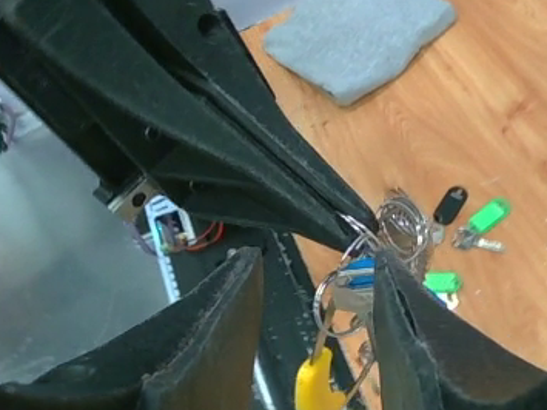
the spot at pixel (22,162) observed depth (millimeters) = 848
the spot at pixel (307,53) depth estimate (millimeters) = 756
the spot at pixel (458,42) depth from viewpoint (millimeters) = 710
